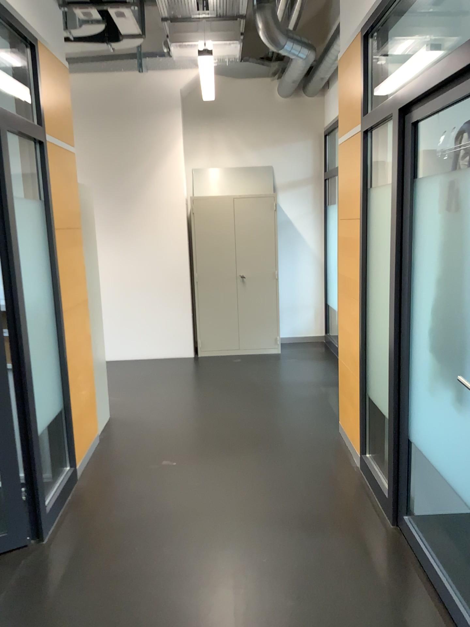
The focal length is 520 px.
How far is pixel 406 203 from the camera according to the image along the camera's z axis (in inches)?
92.9

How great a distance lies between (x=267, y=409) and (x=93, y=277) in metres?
1.81

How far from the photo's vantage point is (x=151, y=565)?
8.02 ft

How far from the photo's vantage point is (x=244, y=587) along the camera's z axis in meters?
2.28

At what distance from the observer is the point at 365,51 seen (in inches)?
115

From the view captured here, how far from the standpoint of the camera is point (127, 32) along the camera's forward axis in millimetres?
3920

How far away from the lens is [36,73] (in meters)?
2.95

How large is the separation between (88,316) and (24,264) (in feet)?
4.36

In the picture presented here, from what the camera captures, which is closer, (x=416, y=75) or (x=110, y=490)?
(x=416, y=75)

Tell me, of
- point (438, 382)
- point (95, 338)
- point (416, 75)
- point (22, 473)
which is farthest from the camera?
point (95, 338)

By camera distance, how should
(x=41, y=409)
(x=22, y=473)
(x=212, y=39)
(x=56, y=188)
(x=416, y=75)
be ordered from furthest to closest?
(x=212, y=39) > (x=56, y=188) > (x=41, y=409) > (x=22, y=473) > (x=416, y=75)

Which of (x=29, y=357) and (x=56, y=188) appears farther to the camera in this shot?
(x=56, y=188)

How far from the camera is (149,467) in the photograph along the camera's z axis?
343 centimetres

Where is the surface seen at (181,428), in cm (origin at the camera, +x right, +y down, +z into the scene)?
(-41, 96, 409)

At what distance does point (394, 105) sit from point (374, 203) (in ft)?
2.42

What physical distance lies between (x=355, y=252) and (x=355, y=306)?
343mm

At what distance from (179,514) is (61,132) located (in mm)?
2319

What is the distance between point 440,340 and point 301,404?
2533 millimetres

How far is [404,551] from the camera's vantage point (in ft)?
8.21

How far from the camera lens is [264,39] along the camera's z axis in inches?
175

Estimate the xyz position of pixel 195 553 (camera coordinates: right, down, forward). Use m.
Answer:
(-0.18, 1.19, 2.53)

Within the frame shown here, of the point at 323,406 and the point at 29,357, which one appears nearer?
the point at 29,357

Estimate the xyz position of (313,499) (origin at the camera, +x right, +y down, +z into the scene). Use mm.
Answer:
(452, 1100, 2980)
